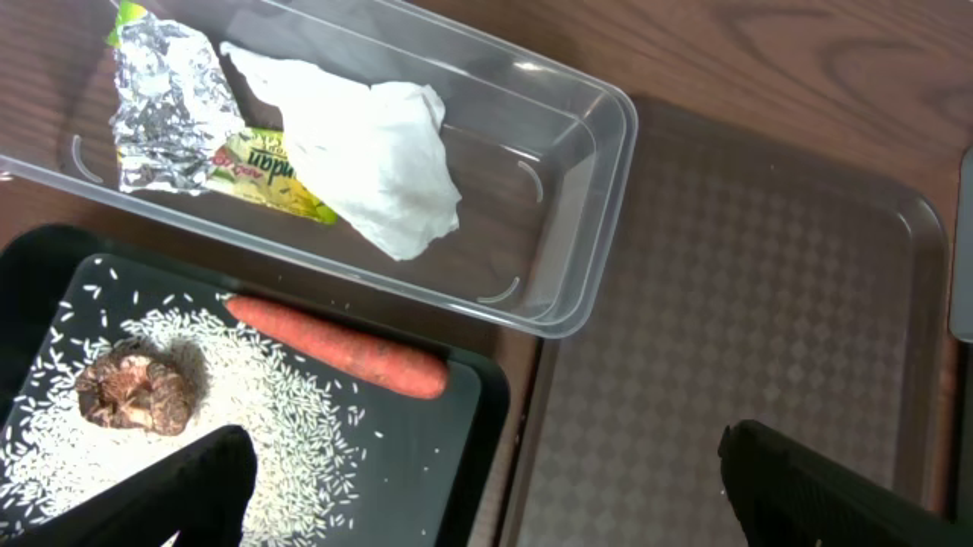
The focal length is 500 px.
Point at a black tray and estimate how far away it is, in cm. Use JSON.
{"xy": [431, 456], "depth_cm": 30.6}
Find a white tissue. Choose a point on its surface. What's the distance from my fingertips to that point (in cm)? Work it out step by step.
Where the fingertips would meet: pixel (485, 449), depth ≈ 9.5 cm
White tissue: pixel (362, 145), depth ≈ 29.2 cm
Ahead = object depth - fingertip depth = 29.2 - 9.5 = 19.7 cm
Right of the fingertips ≈ -7.5 cm
Down from the fingertips ≈ -11.0 cm
Distance = √(ahead² + right² + down²) = √(19.7² + (-7.5)² + (-11.0)²) = 23.8 cm
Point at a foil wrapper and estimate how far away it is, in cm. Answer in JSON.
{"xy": [177, 120], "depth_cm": 28.1}
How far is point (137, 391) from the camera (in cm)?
26.2
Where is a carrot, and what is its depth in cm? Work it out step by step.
Pixel: (367, 356)
Edges: (230, 312), (445, 383)
Size in the image = √((445 - 230)² + (383 - 312)²) = 226 px
Real size ≈ 13.1 cm
Distance from the camera = focal length · real size / size in the image = 500 · 13.1 / 226 = 29.0 cm
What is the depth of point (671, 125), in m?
0.360
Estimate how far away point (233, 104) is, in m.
0.295
